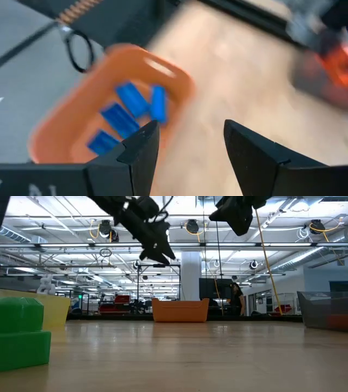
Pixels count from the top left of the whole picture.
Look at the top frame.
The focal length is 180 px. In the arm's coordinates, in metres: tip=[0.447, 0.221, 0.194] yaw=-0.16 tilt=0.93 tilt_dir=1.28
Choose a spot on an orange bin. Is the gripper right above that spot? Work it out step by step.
Orange bin: at (65, 120)
Spot straight below the gripper: (161, 178)
Offset right in the image ≈ -0.137 m
Offset up in the image ≈ 0.060 m
Image right, in the arm's axes = (cos(yaw), sin(yaw)) = (cos(-0.16), sin(-0.16)) = (0.987, -0.159)
Image up, in the arm's axes = (-sin(yaw), cos(yaw)) = (0.159, 0.987)
Move = offset right × image right + offset up × image up = -0.137 × (0.987, -0.159) + 0.060 × (0.159, 0.987) = (-0.126, 0.081) m
Goal = tip + move = (0.447, 0.221) + (-0.126, 0.081) = (0.321, 0.302) m
Length of the move = √((-0.126)² + 0.081²) = 0.150 m
Lined up (within 0.02 m)? 0.150 ≥ 0.02, so no
